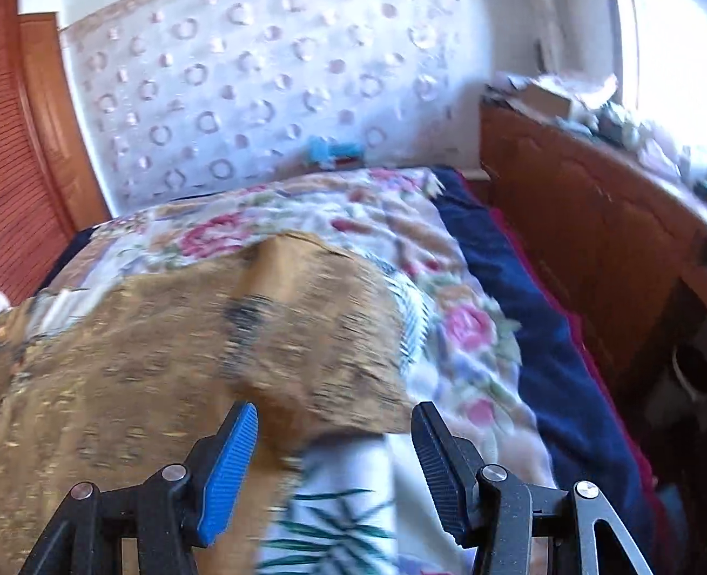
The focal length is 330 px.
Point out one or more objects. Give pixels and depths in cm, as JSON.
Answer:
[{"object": "wooden sideboard", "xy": [607, 236], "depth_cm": 92.3}, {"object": "garment", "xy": [148, 388], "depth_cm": 17.1}, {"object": "blue blanket", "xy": [526, 307], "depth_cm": 58.4}, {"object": "leaf-print cloth", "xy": [337, 539], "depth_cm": 10.2}]

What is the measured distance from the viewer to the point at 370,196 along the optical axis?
1022mm

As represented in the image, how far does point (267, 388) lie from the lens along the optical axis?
0.515 feet

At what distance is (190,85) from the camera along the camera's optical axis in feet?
4.831

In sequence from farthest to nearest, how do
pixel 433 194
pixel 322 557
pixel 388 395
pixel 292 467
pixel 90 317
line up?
pixel 433 194, pixel 90 317, pixel 388 395, pixel 292 467, pixel 322 557

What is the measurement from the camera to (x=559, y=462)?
0.333 meters

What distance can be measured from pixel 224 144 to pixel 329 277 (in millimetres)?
1835

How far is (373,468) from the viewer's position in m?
0.129

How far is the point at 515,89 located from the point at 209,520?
6.193 ft

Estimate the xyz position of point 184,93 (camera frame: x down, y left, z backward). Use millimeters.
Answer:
(-1127, 917, -1492)

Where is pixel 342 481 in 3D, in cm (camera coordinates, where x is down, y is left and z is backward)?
(8.0, 0.4, -12.3)

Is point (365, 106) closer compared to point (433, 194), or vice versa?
point (433, 194)

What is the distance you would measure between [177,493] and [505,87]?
6.457 feet

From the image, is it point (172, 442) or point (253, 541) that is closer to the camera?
point (253, 541)

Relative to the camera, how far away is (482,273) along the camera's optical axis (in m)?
0.675

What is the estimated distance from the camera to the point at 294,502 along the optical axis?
11.5 centimetres

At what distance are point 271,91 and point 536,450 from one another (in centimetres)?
189.6

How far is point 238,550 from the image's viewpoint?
9.6 cm
